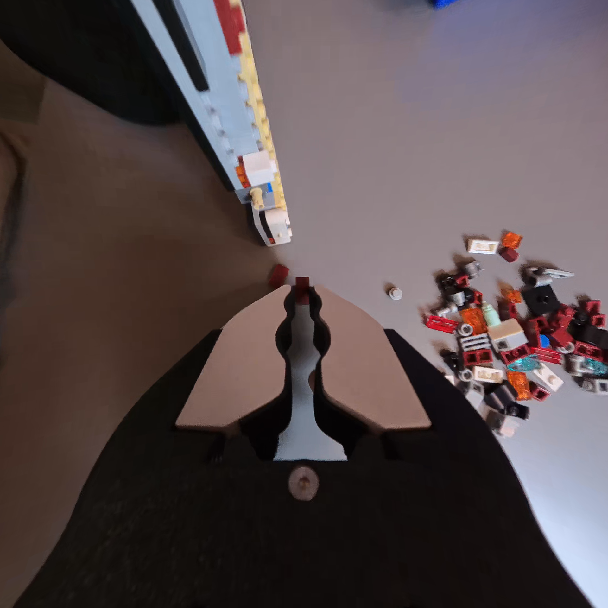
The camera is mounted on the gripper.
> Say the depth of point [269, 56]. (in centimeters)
18.6 centimeters.
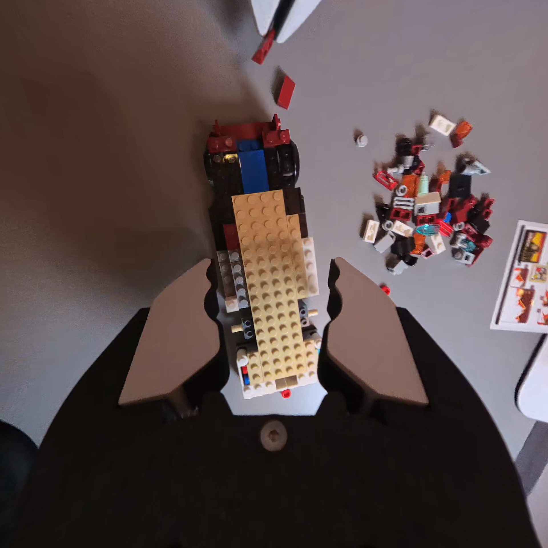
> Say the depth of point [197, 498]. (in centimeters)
4.1 centimeters.
